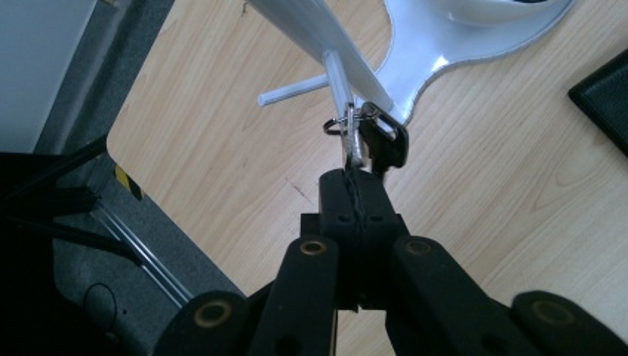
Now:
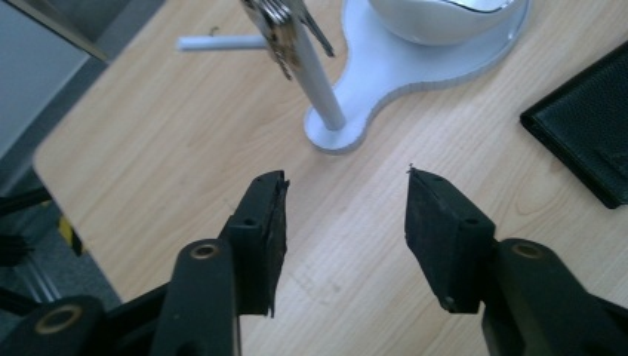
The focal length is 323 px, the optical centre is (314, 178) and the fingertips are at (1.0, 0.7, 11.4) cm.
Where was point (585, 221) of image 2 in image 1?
[621, 189]
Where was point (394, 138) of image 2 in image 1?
[440, 116]
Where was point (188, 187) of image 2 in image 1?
[251, 169]
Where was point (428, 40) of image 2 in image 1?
[475, 22]
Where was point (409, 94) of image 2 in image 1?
[455, 69]
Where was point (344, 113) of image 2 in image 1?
[389, 97]
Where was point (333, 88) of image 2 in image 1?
[377, 71]
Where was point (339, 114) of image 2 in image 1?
[385, 99]
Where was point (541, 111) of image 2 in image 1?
[590, 89]
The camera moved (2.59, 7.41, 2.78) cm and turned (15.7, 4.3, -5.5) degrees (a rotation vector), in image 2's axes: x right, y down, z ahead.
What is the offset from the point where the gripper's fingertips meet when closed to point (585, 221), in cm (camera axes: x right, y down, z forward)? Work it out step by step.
Match in image 1: (621, 189)
Lens distortion: small
With the camera's turn undone = (621, 189) rotated by (-15.7, -4.3, 5.5) degrees = (587, 306)
Shift in y = 306 - 221 = 85 px
Pixels from centre = 306 - 178 = 128 px
Depth = (focal length * move down - pixels from centre * move ahead) / shift = (323 * 7.41 - 128 * 2.78) / 85 = (2393.43 - 355.84) / 85 = 2037.59 / 85 = 24.0 cm
Right of the camera ≈ 20.4 cm
Down from the camera ≈ 3.2 cm
From the fingertips = (right, down, depth) - fingertips = (20.4, 3.2, 24.0) - (1.0, 0.7, 11.4) = (19.4, 2.5, 12.6) cm
Would the fingertips close on that exact spot? no
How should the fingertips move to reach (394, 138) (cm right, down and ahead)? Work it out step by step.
Match in image 1: (440, 116)
Lens distortion: small
With the camera's turn undone = (440, 116) rotated by (-15.7, -4.3, 5.5) degrees = (413, 216)
Shift in y = 216 - 138 = 78 px
Pixels from centre = 216 - 178 = 38 px
Depth = (focal length * move down - pixels from centre * move ahead) / shift = (323 * 7.41 - 38 * 2.78) / 78 = (2393.43 - 105.64) / 78 = 2287.79 / 78 = 29.3 cm
Right of the camera = (x - centre x) * depth / focal length = (394 - 314) * 29.3 / 323 = 7.3 cm
Down from the camera = (y - centre y) * depth / focal length = (138 - 178) * 29.3 / 323 = -3.6 cm
From the fingertips = (right, down, depth) - fingertips = (7.3, -3.6, 29.3) - (1.0, 0.7, 11.4) = (6.3, -4.3, 17.9) cm
Would the fingertips close on that exact spot? no
